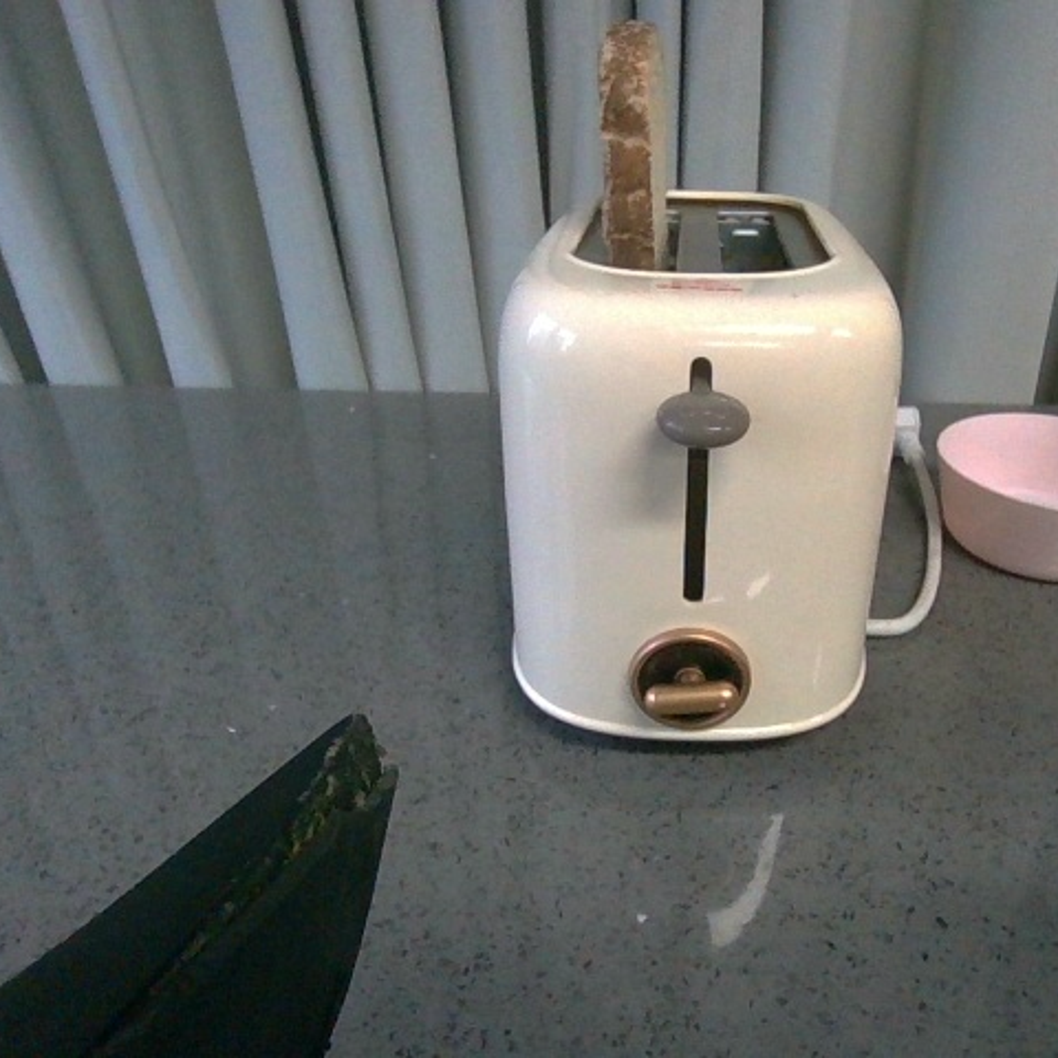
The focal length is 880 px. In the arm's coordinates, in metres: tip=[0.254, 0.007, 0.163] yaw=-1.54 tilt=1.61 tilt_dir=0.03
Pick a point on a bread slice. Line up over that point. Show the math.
Bread slice: pixel (631, 144)
Where the gripper would land: below the picture
Error right in the picture ~ -0.017 m
Error up in the picture ~ 0.242 m
Picture right, in the arm's axes = (cos(yaw), sin(yaw)) = (cos(-1.54), sin(-1.54)) = (0.031, -1.000)
Picture up, in the arm's axes = (-sin(yaw), cos(yaw)) = (1.000, 0.031)
Move = error right * picture right + error up * picture up = -0.017 * (0.031, -1.000) + 0.242 * (1.000, 0.031) = (0.241, 0.025) m
Goal = tip + move = (0.254, 0.007) + (0.241, 0.025) = (0.495, 0.032) m
Distance to move = sqrt(0.241**2 + 0.025**2) = 0.242 m
Lined up before the move (within 0.02 m)? 0.242 >= 0.02, so no
